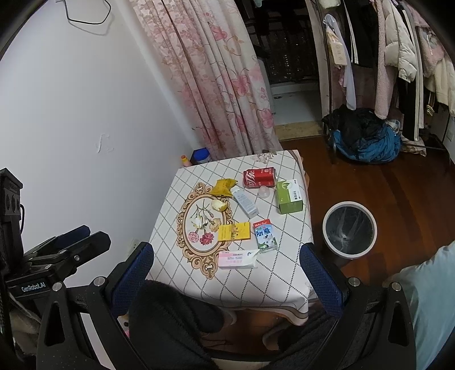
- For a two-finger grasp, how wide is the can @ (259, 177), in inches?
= 2.5
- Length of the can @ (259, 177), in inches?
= 4.4
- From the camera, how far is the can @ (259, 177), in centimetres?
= 57.2
